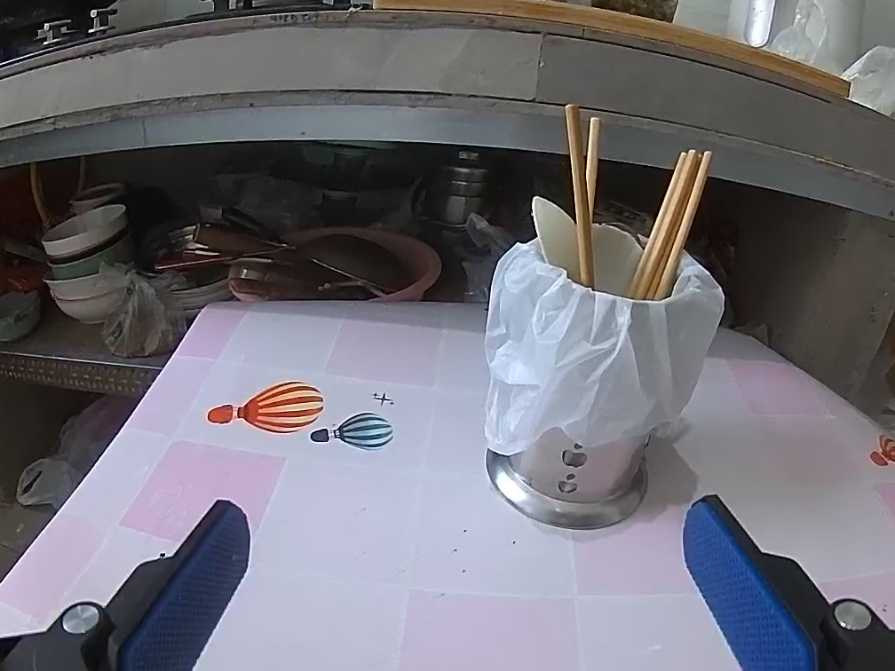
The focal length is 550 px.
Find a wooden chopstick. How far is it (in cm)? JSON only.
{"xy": [703, 165], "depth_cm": 31.4}
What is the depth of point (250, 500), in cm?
34.1
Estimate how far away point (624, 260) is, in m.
0.34
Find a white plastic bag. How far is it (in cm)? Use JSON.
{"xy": [605, 369], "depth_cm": 27.2}
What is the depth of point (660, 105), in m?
0.39
